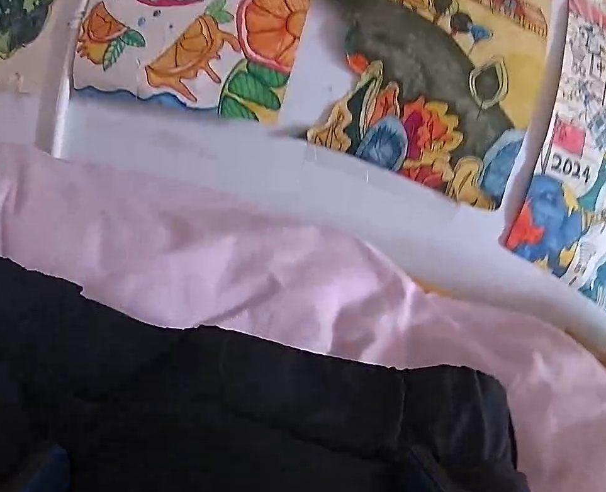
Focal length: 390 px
Find which of the spot at pixel [438, 48] and the spot at pixel [55, 221] lies farther from the camera. Reply in plain English.
Answer: I think the spot at pixel [438, 48].
distance the spot at pixel [177, 148] and the spot at pixel [559, 260]
I need it in m. Reply in plain English.
Answer: Around 0.460 metres.
What depth would a depth sensor at the camera report for the spot at pixel [177, 148]? I need it in m. Reply in plain English.
Answer: 0.404 metres or so.
What is the depth value of the spot at pixel [559, 260]? I need it in m. Reply in plain English.
Answer: Close to 0.403 metres.
Depth of the spot at pixel [303, 14] from the viewer? I need it in m. Reply in plain English.
Answer: 0.361 metres or so.
What is the distance between the camera and the spot at pixel [311, 160]? I need it in m. Reply in plain English.
Answer: Approximately 0.403 metres.
How much distance lies between the spot at pixel [438, 48] and the spot at pixel [311, 160], point to point? I need it in m. Reply in plain English.
Answer: Around 0.191 metres, point to point.
